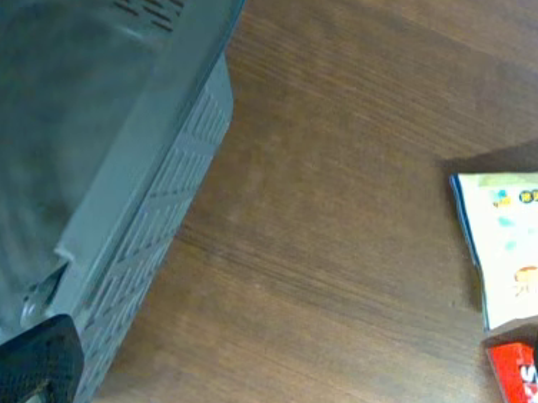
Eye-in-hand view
In the end effector's own frame, reaching the grey basket located at (x=45, y=22) takes a move of 9.2 inches to the left, 0.6 inches up and 13.7 inches forward.
